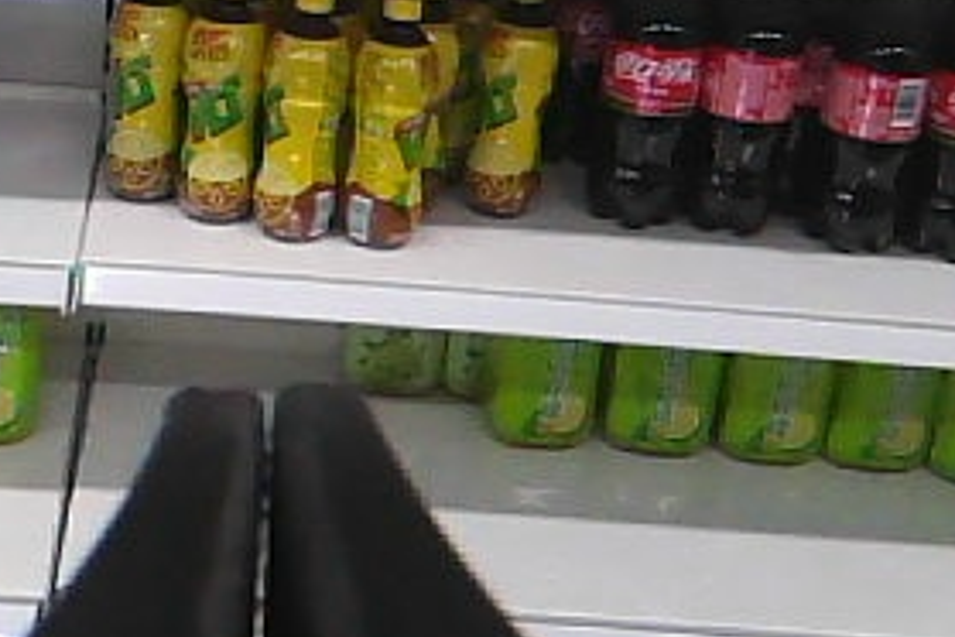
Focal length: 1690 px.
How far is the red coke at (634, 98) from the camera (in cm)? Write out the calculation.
Actual size ≈ 7.8 cm
Opposite edges: (600, 95), (695, 106)
Apparent size = √((695 − 600)² + (106 − 95)²) = 96 px
Distance = focal length × actual size ÷ apparent size = 1690 × 7.8 ÷ 96 = 137.3 cm
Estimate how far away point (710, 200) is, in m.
1.426
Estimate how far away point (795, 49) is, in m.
1.380
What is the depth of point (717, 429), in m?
1.587
